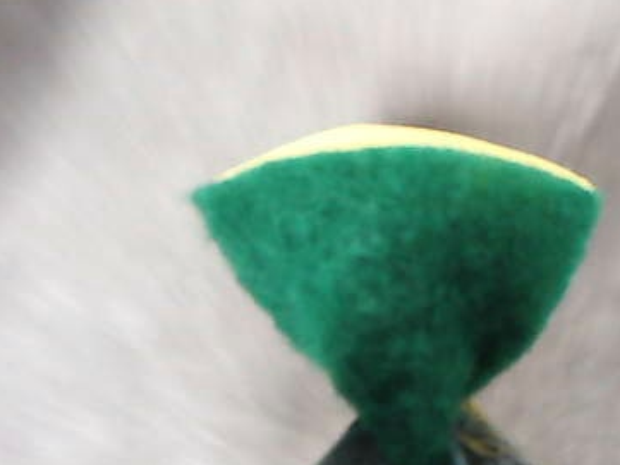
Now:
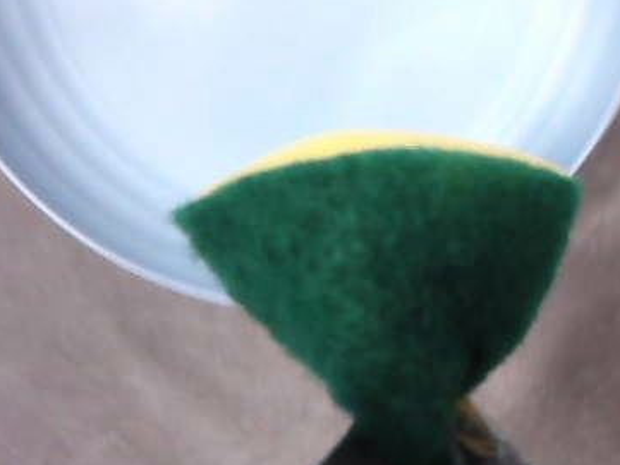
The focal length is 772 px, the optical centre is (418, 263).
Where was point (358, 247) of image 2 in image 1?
moved
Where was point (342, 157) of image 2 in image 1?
moved
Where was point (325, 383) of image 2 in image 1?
moved
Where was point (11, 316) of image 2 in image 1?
out of view
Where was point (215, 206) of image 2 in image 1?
moved
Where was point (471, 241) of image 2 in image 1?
moved
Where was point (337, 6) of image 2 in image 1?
out of view
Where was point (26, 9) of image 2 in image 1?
out of view
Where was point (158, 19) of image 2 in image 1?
out of view
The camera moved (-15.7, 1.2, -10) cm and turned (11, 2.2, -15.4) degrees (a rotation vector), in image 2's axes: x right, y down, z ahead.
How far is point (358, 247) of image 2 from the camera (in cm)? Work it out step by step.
In image 1: it moved, so can't triangulate
Depth ~ 10.4 cm
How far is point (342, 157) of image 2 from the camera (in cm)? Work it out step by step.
In image 1: it moved, so can't triangulate
Depth ~ 11.0 cm
